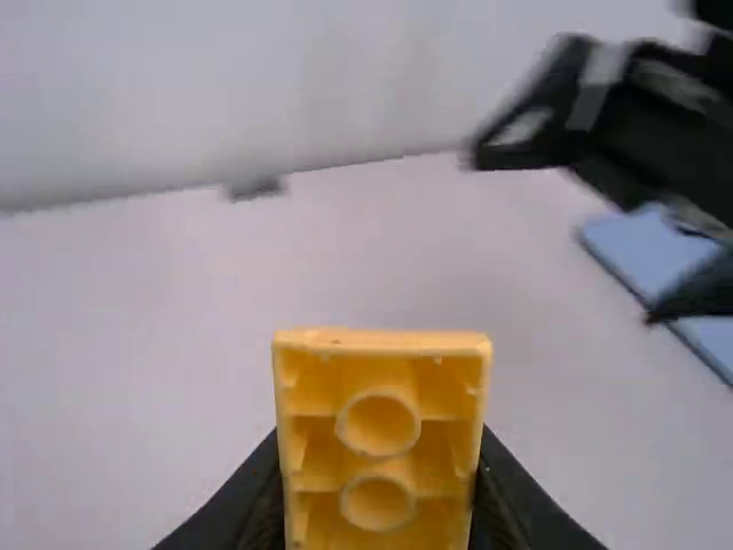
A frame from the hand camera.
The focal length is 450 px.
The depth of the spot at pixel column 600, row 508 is 349 millimetres.
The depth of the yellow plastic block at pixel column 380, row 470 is 75 millimetres.
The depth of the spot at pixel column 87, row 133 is 377 millimetres.
